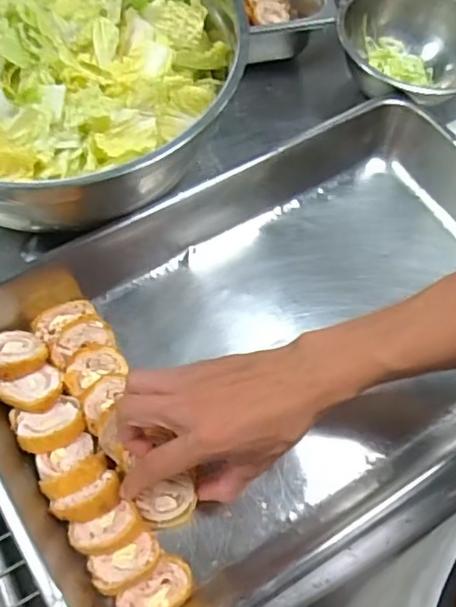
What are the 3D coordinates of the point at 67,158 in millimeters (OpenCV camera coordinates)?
(-136, -122, 497)

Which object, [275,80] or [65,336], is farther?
[275,80]

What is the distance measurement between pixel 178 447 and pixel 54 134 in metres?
0.298

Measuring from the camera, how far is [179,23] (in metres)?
0.564

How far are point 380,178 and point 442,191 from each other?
0.063m

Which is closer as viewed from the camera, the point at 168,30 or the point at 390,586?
the point at 390,586

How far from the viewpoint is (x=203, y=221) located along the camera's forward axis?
573 millimetres

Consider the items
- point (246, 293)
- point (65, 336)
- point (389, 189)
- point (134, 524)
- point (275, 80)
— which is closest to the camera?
point (134, 524)

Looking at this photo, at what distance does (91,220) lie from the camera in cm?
51.1

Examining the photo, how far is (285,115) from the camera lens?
712 millimetres

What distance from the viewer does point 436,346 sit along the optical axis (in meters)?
0.385

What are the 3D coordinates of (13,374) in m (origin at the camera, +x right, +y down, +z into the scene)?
(-0.179, 0.060, 0.476)

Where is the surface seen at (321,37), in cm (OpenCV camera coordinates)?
(10.6, -30.5, 70.4)

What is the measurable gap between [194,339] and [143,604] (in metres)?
0.229

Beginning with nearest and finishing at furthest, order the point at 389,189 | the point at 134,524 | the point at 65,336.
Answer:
1. the point at 134,524
2. the point at 65,336
3. the point at 389,189

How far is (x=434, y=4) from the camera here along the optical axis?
0.697 meters

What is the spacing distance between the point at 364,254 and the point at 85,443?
1.082 ft

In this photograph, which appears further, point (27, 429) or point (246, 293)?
point (246, 293)

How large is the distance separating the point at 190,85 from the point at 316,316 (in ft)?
0.793

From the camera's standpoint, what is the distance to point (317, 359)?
40.2cm

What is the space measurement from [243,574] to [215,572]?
22 millimetres

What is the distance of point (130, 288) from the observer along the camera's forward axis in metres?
0.544

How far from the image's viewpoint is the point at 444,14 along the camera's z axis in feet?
2.279
